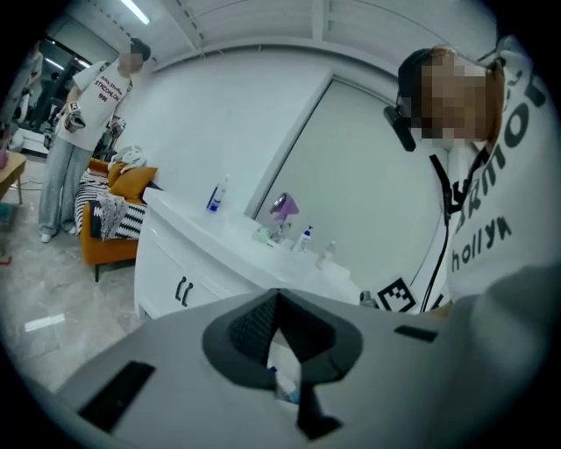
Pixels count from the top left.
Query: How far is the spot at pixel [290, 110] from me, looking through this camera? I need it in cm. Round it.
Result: Depth: 81 centimeters.
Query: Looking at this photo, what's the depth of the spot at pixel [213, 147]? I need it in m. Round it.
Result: The camera is 0.89 meters from the spot at pixel [213, 147].
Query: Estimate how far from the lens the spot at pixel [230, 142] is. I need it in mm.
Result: The camera is 866 millimeters from the spot at pixel [230, 142].
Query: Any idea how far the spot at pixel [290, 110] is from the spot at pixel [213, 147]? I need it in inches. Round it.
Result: Around 26 inches.
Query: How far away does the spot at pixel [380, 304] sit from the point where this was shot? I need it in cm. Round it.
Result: Around 15 centimeters.
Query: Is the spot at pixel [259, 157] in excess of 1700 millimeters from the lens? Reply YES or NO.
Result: NO
